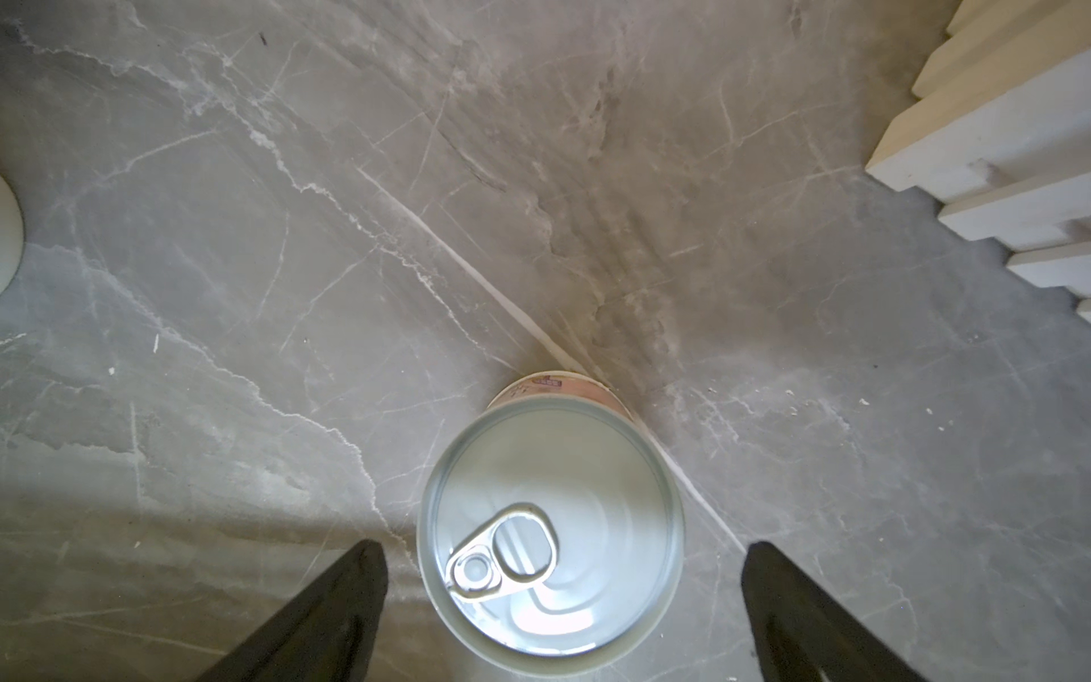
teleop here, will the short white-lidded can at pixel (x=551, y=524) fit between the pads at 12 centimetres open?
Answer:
yes
